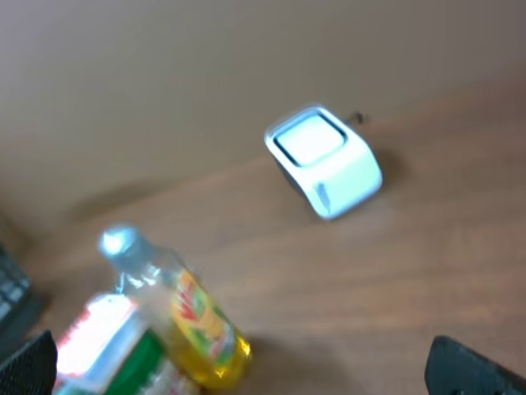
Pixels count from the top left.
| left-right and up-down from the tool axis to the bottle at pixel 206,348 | left by 0.03 m / down by 0.16 m |
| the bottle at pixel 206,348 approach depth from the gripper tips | 0.17 m |
